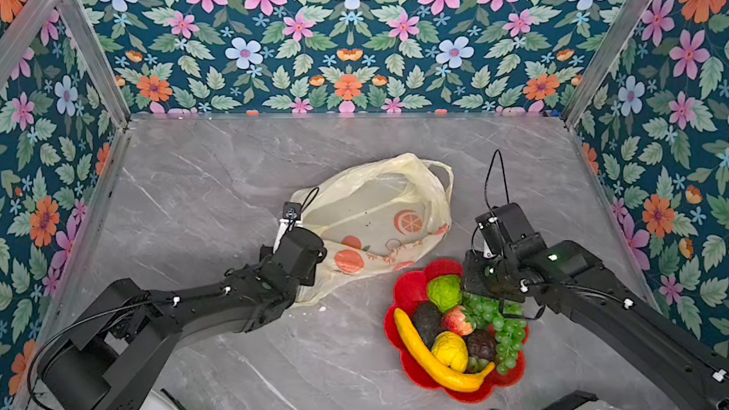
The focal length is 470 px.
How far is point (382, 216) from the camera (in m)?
1.05
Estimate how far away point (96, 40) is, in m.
1.09
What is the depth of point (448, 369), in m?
0.79
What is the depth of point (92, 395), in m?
0.44
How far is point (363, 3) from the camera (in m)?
1.02
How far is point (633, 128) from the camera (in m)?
1.04
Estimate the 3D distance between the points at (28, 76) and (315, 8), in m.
0.59
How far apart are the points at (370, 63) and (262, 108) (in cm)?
31.5
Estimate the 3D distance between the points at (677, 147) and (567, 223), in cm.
25.2
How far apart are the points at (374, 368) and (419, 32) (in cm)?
72.1
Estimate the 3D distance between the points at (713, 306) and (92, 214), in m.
1.27
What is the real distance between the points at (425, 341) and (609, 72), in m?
0.78
